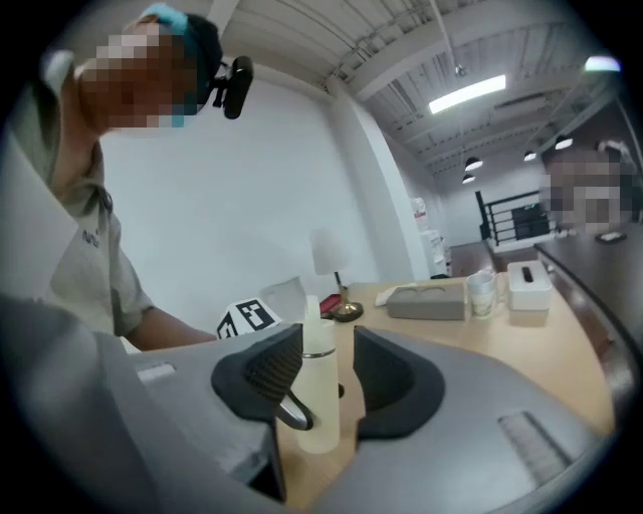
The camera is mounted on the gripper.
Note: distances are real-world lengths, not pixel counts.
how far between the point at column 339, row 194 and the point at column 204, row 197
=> 35.0 inches
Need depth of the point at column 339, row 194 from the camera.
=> 44.4 inches
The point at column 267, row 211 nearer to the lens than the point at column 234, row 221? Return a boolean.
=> false
